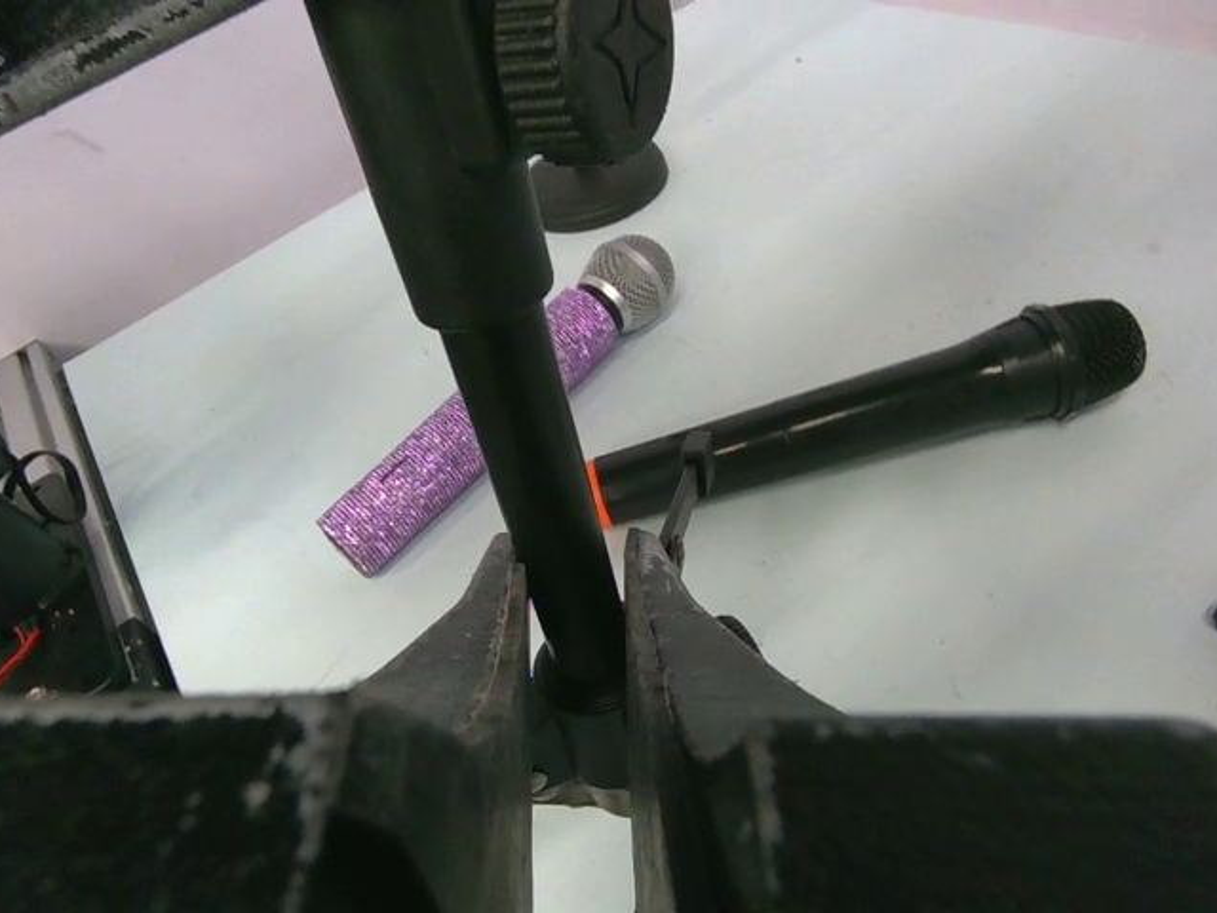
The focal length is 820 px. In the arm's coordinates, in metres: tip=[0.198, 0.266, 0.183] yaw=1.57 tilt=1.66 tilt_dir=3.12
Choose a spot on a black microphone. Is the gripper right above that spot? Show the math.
Black microphone: pixel (1035, 369)
Going straight down, the gripper lands at: (584, 553)
Gap right in the image ≈ 0.151 m
Gap up in the image ≈ 0.167 m
Image right, in the arm's axes = (cos(yaw), sin(yaw)) = (cos(1.57), sin(1.57)) = (0.001, 1.000)
Image up, in the arm's axes = (-sin(yaw), cos(yaw)) = (-1.000, 0.001)
Move = gap right × image right + gap up × image up = 0.151 × (0.001, 1.000) + 0.167 × (-1.000, 0.001) = (-0.167, 0.151) m
New position = tip + move = (0.198, 0.266) + (-0.167, 0.151) = (0.031, 0.417) m
Length of the move = √((-0.167)² + 0.151²) = 0.225 m
Lined up (within 0.02 m)? 0.225 ≥ 0.02, so no
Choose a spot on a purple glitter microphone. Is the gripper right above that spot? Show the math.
Purple glitter microphone: pixel (617, 299)
Going straight down, the gripper lands at: (584, 553)
Gap right in the image ≈ -0.022 m (measured parallel to the ground, though from here the point appears right of the landing spot)
Gap up in the image ≈ 0.278 m
Image right, in the arm's axes = (cos(yaw), sin(yaw)) = (cos(1.57), sin(1.57)) = (0.001, 1.000)
Image up, in the arm's axes = (-sin(yaw), cos(yaw)) = (-1.000, 0.001)
Move = gap right × image right + gap up × image up = -0.022 × (0.001, 1.000) + 0.278 × (-1.000, 0.001) = (-0.278, -0.022) m
New position = tip + move = (0.198, 0.266) + (-0.278, -0.022) = (-0.080, 0.244) m
Length of the move = √((-0.278)² + (-0.022)²) = 0.279 m
Lined up (within 0.02 m)? 0.279 ≥ 0.02, so no
